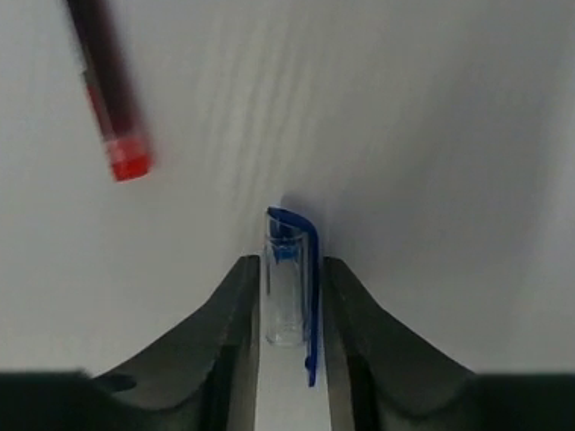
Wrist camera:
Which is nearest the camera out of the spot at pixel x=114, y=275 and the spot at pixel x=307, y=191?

The spot at pixel x=307, y=191.

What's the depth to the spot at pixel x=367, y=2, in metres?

0.128 m.

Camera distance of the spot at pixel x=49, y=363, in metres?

0.186 m.

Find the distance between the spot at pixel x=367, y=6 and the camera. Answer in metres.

0.129 m.

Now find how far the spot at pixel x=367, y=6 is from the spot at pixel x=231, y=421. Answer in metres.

0.093 m.

